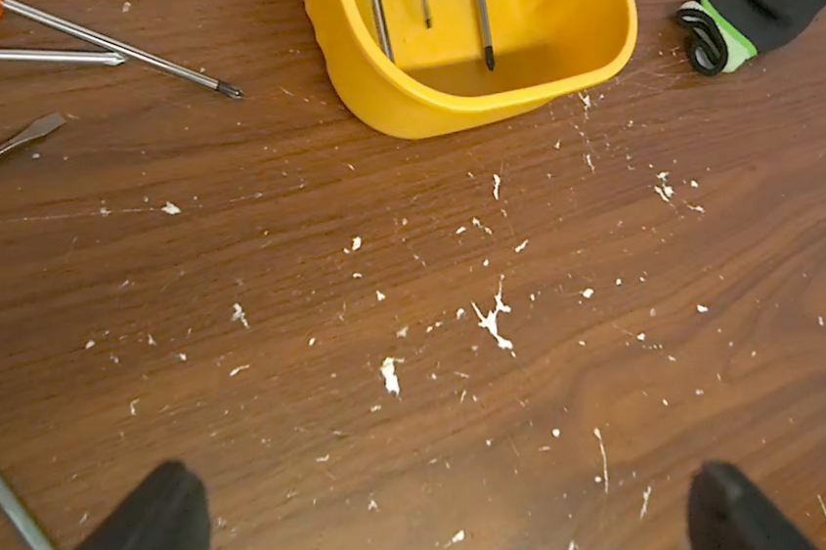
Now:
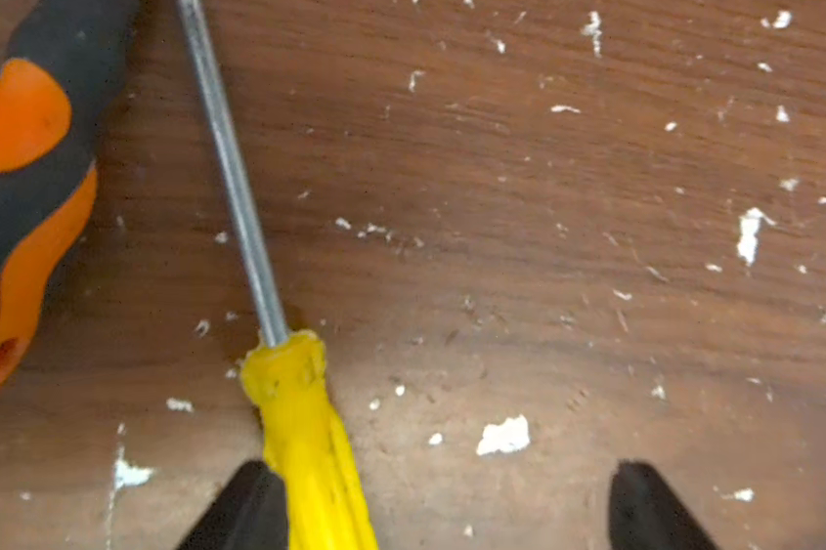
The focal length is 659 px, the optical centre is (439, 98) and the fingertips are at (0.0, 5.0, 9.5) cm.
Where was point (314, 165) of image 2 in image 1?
[84, 495]
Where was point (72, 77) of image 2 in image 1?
out of view
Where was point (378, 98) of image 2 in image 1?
[113, 430]
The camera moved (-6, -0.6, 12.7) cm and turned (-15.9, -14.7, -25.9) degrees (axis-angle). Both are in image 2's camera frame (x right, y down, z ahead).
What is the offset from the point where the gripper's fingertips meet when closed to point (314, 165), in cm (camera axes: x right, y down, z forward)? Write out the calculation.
In image 1: (84, 495)
Lens distortion: small, but non-square pixels can throw off triangulation
Depth by eye ~ 14.3 cm
Right of the camera = (x - centre x) * depth / focal length = (314 - 439) * 14.3 / 659 = -2.7 cm
Down from the camera = (y - centre y) * depth / focal length = (165 - 98) * 14.3 / 659 = 1.5 cm
Offset = (right, down, depth) - fingertips = (-2.7, 1.5, 14.3) - (0.0, 5.0, 9.5) = (-2.7, -3.5, 4.8) cm
Would the fingertips close on that exact spot? no
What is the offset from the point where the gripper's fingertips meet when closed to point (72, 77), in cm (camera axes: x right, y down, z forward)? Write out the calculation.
In image 1: out of view, so can't triangulate
Depth by eye ~ 11.5 cm
Right of the camera = (x - centre x) * depth / focal length = (72 - 439) * 11.5 / 659 = -6.4 cm
Down from the camera = (y - centre y) * depth / focal length = (77 - 98) * 11.5 / 659 = -0.4 cm
Offset = (right, down, depth) - fingertips = (-6.4, -0.4, 11.5) - (0.0, 5.0, 9.5) = (-6.4, -5.4, 2.0) cm
Would the fingertips close on that exact spot? no
